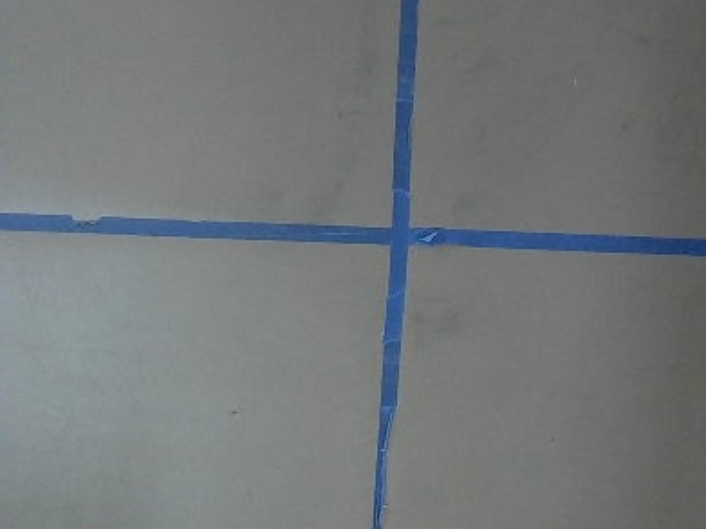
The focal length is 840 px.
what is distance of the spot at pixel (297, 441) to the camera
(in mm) Its depth is about 496 millimeters.
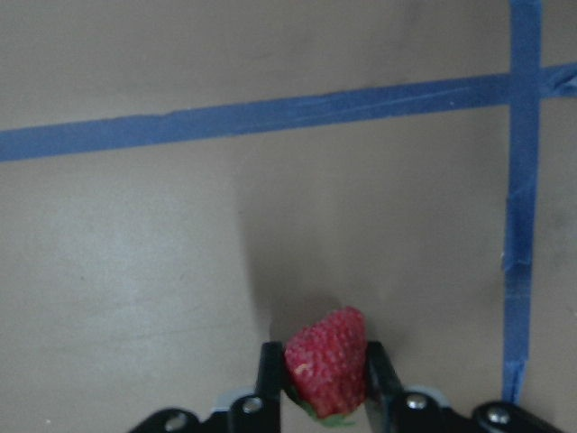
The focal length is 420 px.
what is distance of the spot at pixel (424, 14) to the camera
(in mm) Its depth is about 132 millimeters.
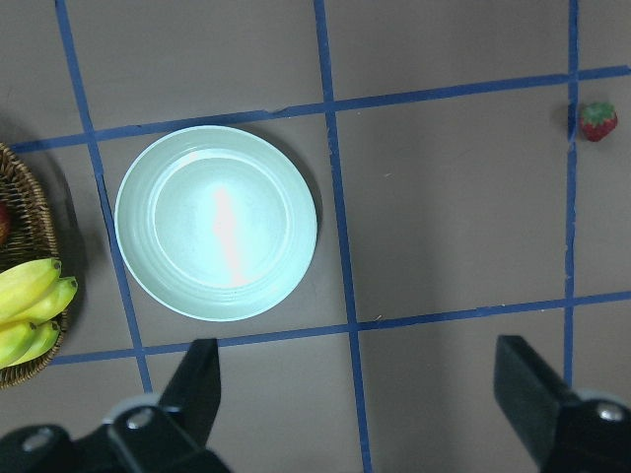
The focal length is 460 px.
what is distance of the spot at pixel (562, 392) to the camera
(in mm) Its depth is about 109 millimeters.
